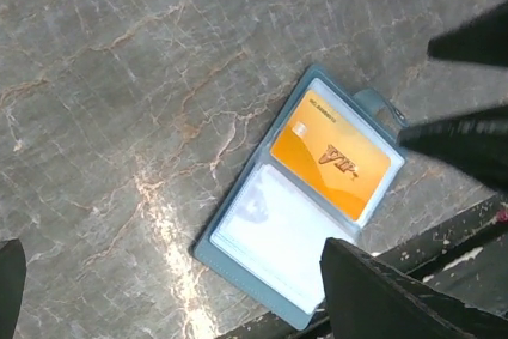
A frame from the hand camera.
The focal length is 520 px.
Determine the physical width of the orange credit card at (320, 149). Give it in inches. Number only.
2.1

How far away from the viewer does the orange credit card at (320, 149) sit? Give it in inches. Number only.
14.0

